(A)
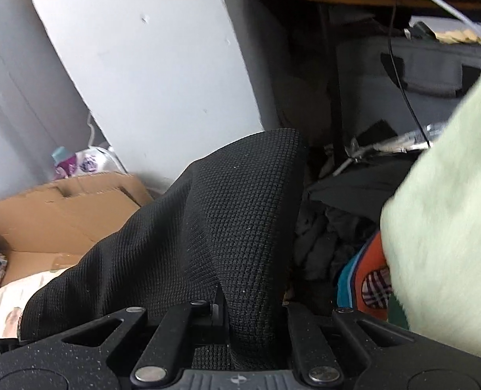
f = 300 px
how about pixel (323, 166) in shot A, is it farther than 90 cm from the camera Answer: No
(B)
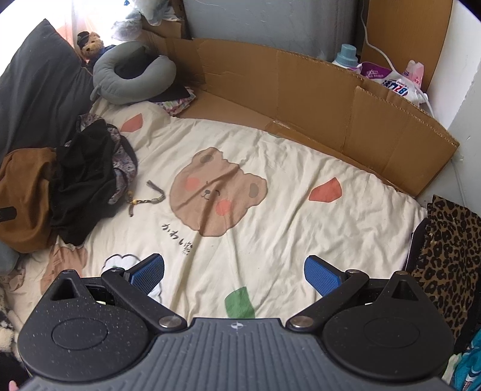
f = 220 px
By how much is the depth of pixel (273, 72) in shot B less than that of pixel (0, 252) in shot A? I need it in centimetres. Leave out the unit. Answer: 30.5
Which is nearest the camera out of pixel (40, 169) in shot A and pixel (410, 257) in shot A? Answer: pixel (410, 257) in shot A
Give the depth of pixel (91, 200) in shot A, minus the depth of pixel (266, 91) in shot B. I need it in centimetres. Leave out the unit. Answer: -10.8
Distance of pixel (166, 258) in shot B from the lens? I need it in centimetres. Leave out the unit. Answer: 42.4
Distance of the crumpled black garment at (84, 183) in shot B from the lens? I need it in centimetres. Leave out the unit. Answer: 45.2
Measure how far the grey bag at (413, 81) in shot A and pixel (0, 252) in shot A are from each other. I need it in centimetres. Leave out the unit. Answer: 128.2
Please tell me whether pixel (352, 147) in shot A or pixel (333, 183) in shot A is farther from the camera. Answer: pixel (352, 147) in shot A
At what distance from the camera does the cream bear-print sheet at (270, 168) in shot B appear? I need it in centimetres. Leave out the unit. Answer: 50.0
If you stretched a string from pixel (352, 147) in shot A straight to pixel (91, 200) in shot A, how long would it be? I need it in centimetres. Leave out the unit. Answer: 47.0
